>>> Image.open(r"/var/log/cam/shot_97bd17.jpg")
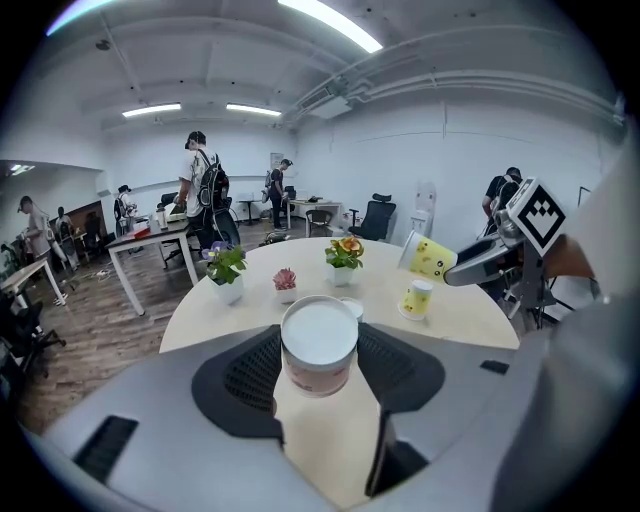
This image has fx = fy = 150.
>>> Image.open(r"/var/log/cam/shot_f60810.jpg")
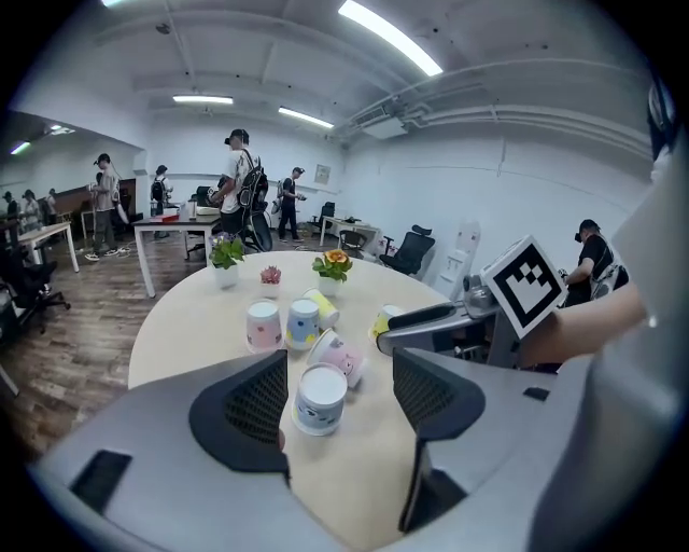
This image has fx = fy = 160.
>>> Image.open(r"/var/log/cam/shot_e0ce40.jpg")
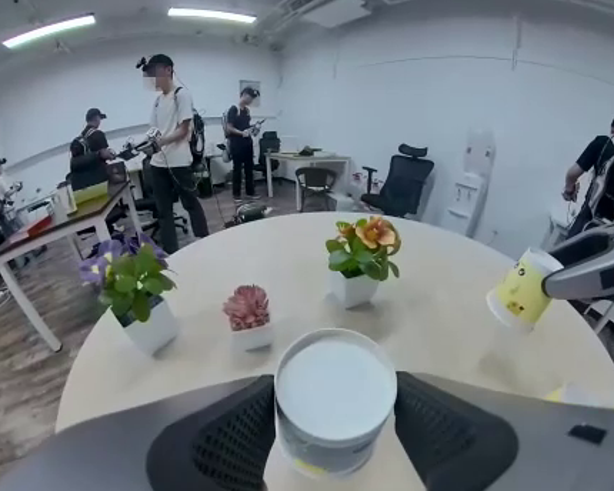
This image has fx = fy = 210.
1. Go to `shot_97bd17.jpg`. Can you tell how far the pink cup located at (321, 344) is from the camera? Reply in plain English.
Its depth is about 8.1 centimeters.
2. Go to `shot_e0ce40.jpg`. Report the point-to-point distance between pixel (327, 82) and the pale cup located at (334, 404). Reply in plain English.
About 427.6 centimeters.
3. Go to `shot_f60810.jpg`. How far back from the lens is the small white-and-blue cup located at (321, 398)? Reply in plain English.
The depth is 14.1 centimeters.
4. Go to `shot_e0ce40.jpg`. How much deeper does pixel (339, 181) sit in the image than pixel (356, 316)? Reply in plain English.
310.7 centimeters behind.
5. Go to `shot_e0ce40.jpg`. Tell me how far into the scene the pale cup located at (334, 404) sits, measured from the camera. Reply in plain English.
That's 6.9 centimeters.
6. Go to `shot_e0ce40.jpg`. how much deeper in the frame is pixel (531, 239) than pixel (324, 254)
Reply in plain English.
Estimated 100.2 centimeters.
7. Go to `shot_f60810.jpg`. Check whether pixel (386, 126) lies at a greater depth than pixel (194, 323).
Yes
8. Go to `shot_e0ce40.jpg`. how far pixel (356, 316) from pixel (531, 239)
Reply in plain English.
Approximately 244.1 centimeters.
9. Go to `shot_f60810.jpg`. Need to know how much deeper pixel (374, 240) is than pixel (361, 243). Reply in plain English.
Just about 57.8 centimeters.
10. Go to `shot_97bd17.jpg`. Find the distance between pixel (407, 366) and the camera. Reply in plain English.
Estimated at 5.0 centimeters.
